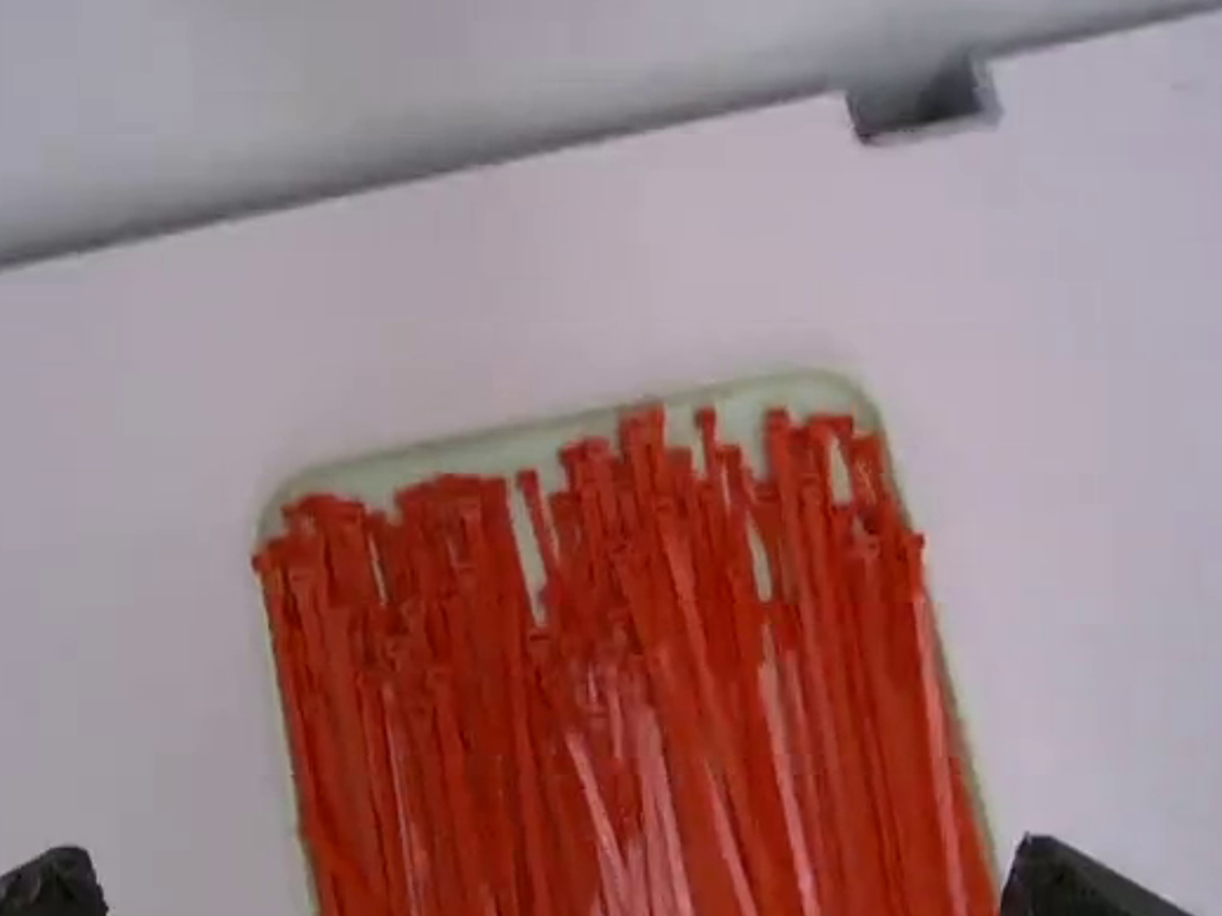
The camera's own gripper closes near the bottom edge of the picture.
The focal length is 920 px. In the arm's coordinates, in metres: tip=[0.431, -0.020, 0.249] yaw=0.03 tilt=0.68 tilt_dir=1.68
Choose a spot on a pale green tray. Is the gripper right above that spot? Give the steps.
Pale green tray: at (309, 486)
Spot straight below the gripper: (598, 800)
Error right in the picture ≈ -0.119 m
Error up in the picture ≈ 0.128 m
Picture right, in the arm's axes = (cos(yaw), sin(yaw)) = (cos(0.03), sin(0.03)) = (1.000, 0.030)
Picture up, in the arm's axes = (-sin(yaw), cos(yaw)) = (-0.030, 1.000)
Move = error right · picture right + error up · picture up = -0.119 · (1.000, 0.030) + 0.128 · (-0.030, 1.000) = (-0.123, 0.124) m
Goal = tip + move = (0.431, -0.020) + (-0.123, 0.124) = (0.308, 0.104) m
Length of the move = √((-0.123)² + 0.124²) = 0.175 m
Lined up (within 0.02 m)? 0.175 ≥ 0.02, so no
